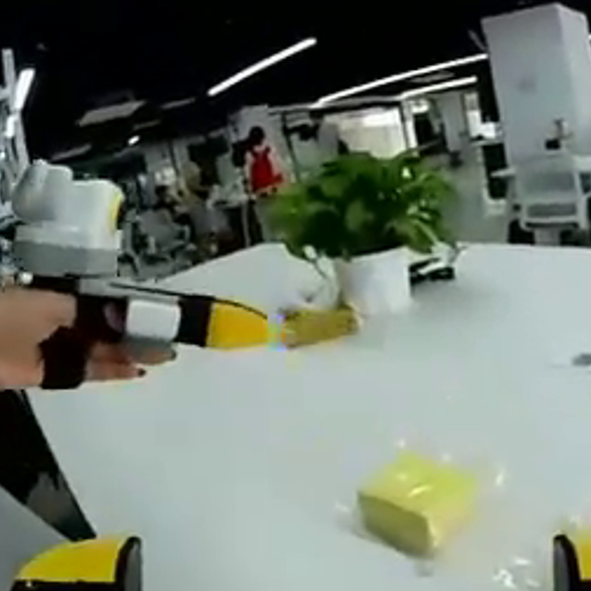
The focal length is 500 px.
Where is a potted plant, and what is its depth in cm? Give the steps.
Location: (371, 209)
Edges: (331, 261), (423, 164)
Size in pixels = √((423 - 331)² + (261 - 164)²) = 134 px
Physical size ≈ 25.5 cm
Depth = focal length · physical size / size in pixels = 500 · 25.5 / 134 = 95.1 cm
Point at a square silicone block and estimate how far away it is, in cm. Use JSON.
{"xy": [418, 498], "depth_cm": 40.1}
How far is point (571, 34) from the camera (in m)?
4.75
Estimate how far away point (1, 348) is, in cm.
25.5
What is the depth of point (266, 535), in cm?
44.8
